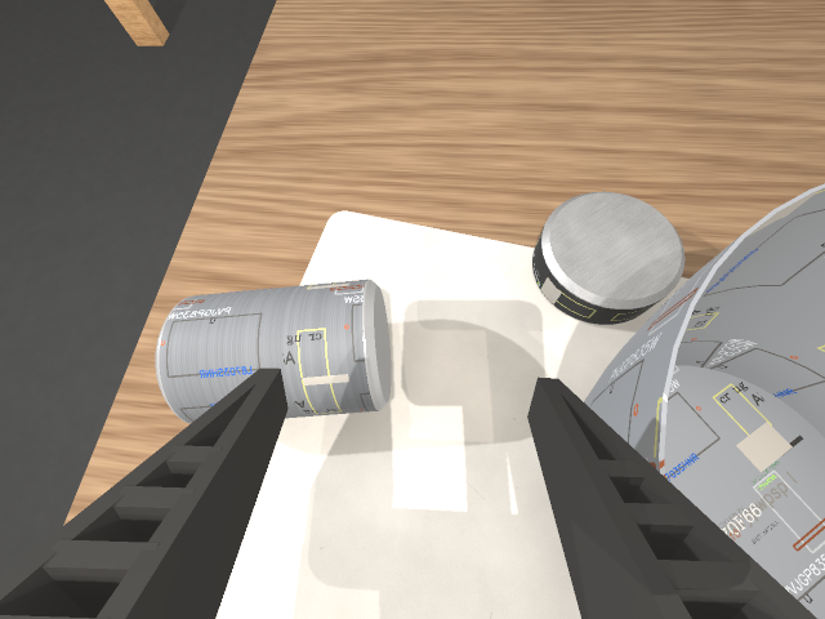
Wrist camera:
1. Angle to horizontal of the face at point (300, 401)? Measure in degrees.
62°
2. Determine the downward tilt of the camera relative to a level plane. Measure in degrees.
67°
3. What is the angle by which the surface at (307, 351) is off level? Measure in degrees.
19°
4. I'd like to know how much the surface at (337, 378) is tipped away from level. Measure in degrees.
42°
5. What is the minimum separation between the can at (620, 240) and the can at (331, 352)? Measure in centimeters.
10.4 cm
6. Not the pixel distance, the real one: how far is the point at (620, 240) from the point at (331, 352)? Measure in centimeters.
18.6 cm
